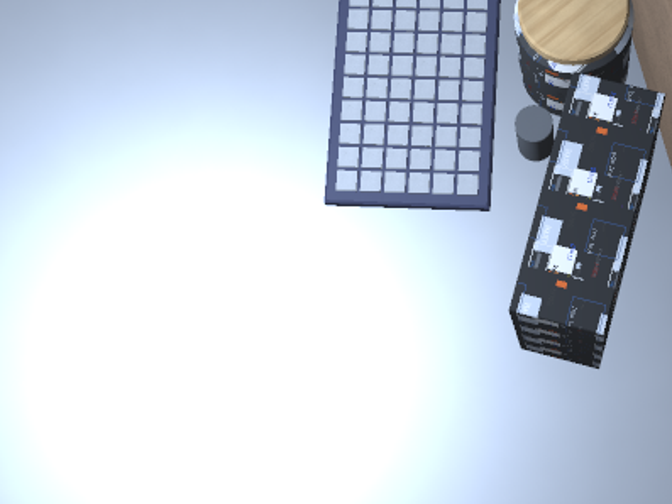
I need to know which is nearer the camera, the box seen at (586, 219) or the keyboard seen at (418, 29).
the box
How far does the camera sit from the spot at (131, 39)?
120.2 cm
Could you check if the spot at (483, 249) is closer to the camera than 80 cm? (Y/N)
N
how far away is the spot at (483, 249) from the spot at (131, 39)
34.0 cm
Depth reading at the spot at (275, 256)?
114.8 cm
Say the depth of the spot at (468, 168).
111.9 cm
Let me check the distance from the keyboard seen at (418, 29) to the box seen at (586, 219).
30.2 cm
